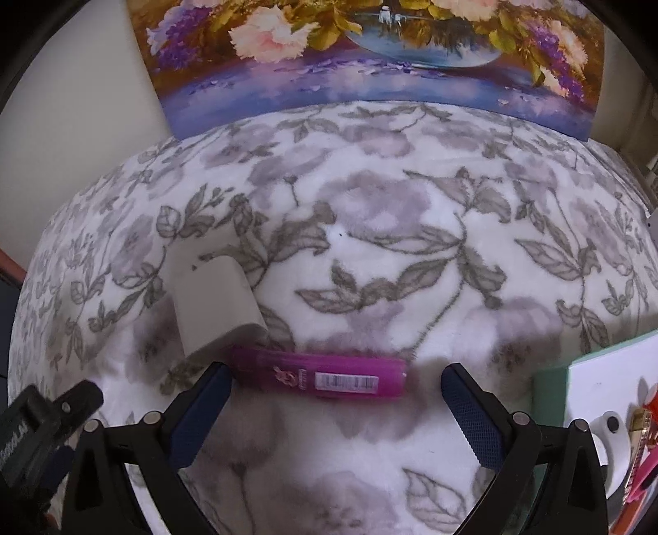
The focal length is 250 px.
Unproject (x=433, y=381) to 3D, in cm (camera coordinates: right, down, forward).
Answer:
(4.7, 4.3, 10.8)

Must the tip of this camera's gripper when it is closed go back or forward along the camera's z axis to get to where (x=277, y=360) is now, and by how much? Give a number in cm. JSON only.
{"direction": "back", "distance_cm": 2.3}

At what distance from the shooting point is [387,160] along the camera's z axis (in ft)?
0.549

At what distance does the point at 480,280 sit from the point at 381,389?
0.267 feet

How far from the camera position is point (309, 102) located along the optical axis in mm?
217

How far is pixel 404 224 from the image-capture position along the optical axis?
5.54 inches

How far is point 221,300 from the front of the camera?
0.359 ft

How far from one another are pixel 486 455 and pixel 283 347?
0.335 ft

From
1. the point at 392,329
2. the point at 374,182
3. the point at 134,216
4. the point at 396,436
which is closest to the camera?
the point at 396,436

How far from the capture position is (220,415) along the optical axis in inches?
4.37

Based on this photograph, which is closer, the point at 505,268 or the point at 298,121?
the point at 505,268

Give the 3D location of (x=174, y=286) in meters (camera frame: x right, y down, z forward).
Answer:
(-0.085, -0.002, 0.116)

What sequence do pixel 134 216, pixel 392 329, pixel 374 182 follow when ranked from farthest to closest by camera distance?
pixel 134 216, pixel 374 182, pixel 392 329

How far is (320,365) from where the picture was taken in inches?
4.09

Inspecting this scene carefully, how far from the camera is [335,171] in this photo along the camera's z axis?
6.57 inches

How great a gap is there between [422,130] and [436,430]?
22.6 cm

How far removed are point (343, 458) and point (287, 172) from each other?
0.612 ft

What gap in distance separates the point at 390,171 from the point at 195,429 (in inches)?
7.31

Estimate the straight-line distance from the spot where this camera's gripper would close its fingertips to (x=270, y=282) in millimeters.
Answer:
55

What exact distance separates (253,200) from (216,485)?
7.18 inches

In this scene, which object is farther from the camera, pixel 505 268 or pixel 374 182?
pixel 374 182

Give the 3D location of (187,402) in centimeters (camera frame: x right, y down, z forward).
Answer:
(-5.2, 4.0, 7.3)

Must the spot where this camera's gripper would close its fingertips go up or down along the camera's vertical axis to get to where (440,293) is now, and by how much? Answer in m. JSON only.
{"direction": "up", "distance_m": 0.035}

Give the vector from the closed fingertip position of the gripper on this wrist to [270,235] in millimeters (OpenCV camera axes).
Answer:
(-38, -68, 13)

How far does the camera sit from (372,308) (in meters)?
0.125

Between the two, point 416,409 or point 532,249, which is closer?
point 416,409

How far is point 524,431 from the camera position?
0.172 feet
